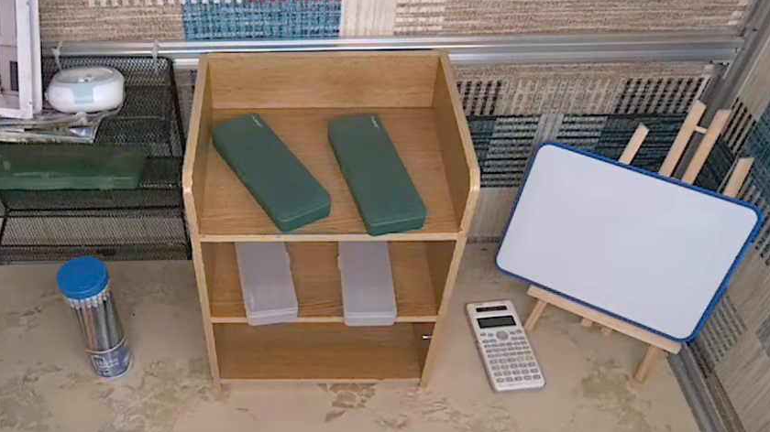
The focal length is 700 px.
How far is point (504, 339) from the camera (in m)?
1.091
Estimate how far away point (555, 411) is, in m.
1.030
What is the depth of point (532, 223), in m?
1.033
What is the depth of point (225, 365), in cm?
105.7
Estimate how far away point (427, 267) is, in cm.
97.8
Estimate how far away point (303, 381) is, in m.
1.048
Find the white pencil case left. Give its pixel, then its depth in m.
(268, 285), 0.933 m
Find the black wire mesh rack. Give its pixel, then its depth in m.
(16, 226), 1.208 m
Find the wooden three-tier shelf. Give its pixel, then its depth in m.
(339, 190), 0.858 m
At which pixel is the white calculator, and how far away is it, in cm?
(505, 349), 107.6 cm
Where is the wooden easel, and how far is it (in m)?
(542, 298), 1.065 m
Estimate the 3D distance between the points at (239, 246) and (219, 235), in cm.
16.5
